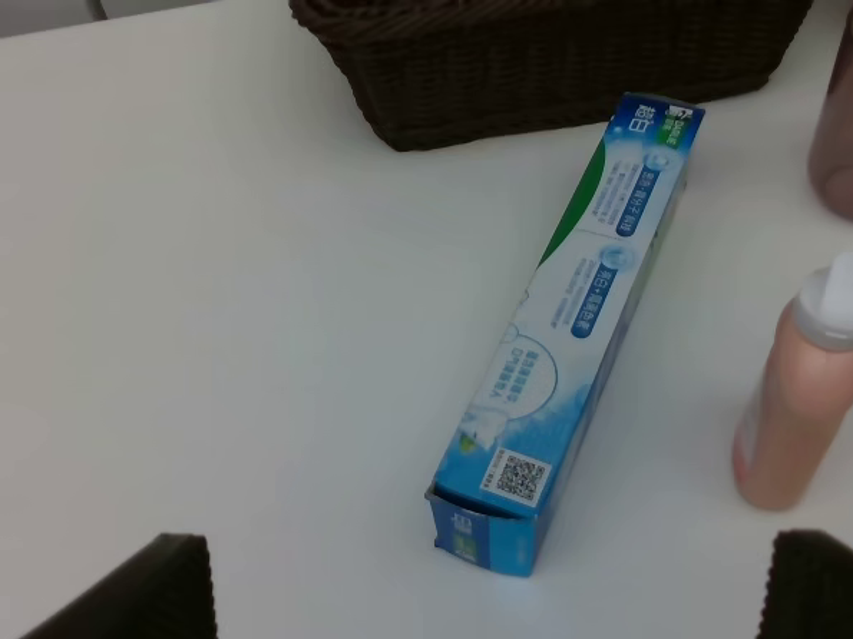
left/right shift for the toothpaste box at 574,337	Right: 4.0 centimetres
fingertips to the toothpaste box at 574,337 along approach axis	22.0 centimetres
